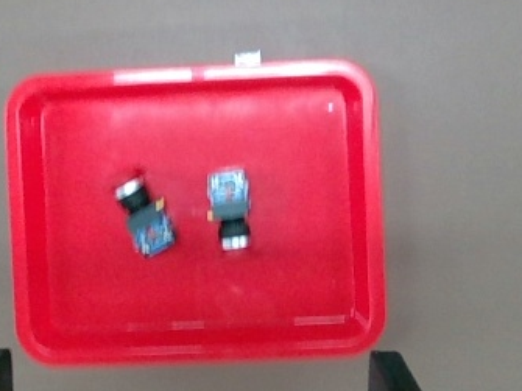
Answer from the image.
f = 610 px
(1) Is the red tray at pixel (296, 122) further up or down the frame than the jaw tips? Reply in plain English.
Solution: The red tray at pixel (296, 122) is further up in the frame.
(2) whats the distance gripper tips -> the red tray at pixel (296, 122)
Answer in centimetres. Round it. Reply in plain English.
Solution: From the end effector fingertips to the red tray at pixel (296, 122) it is 41 cm.
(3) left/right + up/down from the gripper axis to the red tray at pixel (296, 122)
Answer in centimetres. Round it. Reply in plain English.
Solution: In gripper coordinates, pointing the fingers straight at the red tray at pixel (296, 122) calls for a shift of 7 cm to the right and 4 cm up.
